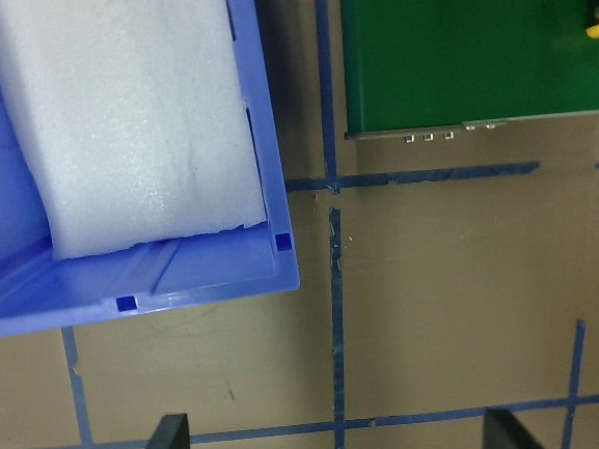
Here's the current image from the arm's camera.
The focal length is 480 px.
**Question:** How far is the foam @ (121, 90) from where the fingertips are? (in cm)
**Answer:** 28.9

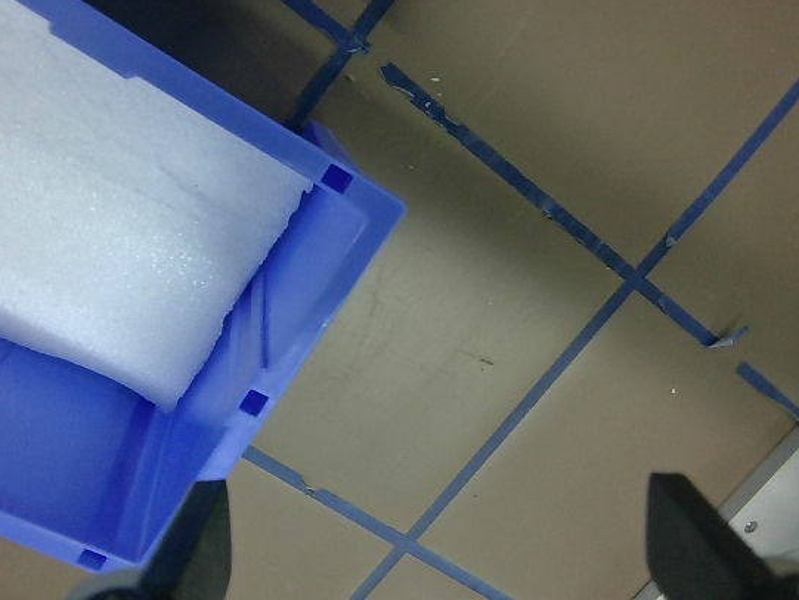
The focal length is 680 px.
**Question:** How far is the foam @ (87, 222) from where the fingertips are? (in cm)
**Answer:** 26.0

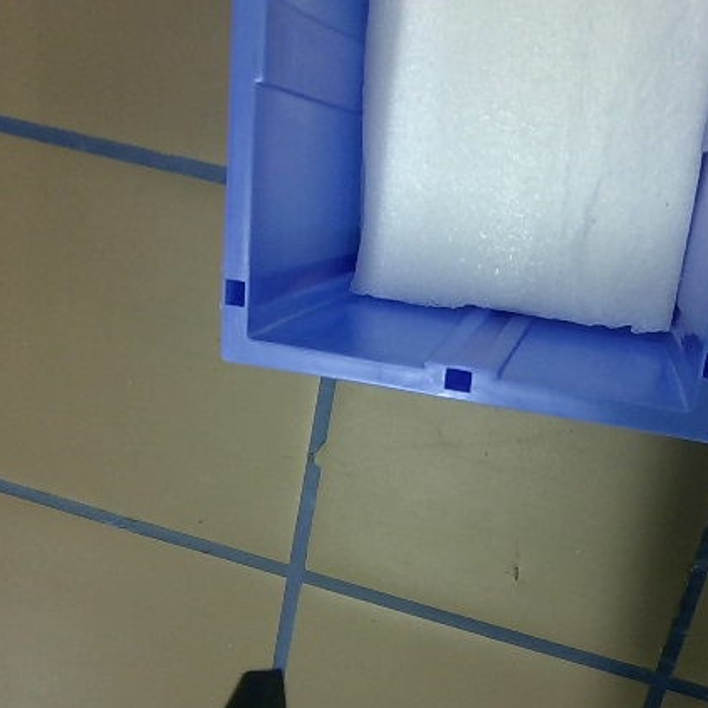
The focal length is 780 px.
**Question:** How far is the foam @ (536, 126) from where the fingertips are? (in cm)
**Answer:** 29.1

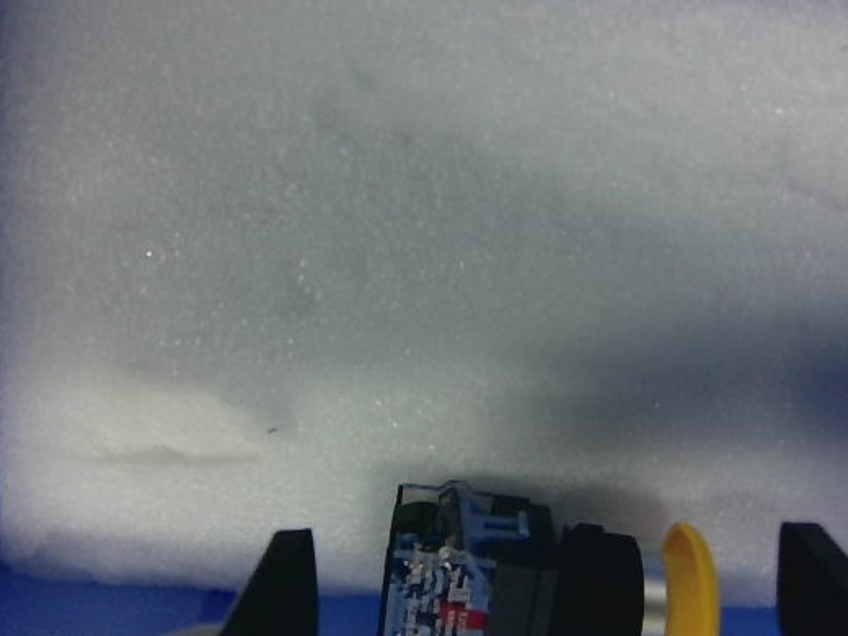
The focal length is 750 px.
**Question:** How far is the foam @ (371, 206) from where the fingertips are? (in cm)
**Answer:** 8.6

